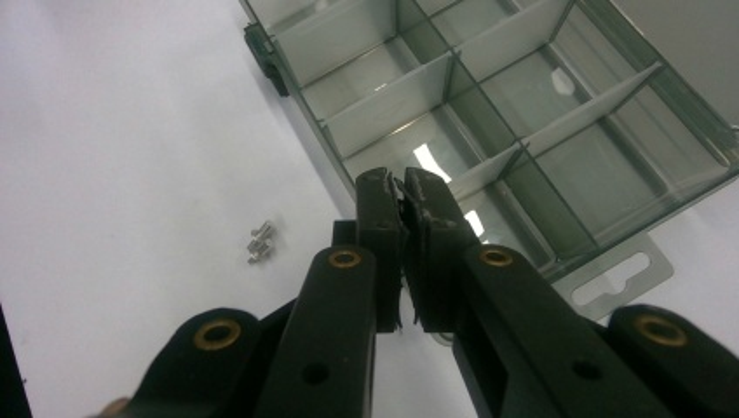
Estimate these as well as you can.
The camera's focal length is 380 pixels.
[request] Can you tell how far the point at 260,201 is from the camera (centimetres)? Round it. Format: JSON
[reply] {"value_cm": 19}
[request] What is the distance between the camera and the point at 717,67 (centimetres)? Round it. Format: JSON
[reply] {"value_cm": 18}
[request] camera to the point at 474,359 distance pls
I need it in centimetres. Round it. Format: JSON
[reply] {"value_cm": 7}
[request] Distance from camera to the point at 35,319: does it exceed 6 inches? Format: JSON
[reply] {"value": true}
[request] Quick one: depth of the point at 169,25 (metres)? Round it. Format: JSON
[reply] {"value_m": 0.23}
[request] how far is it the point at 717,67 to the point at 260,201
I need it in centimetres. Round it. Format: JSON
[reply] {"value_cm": 23}
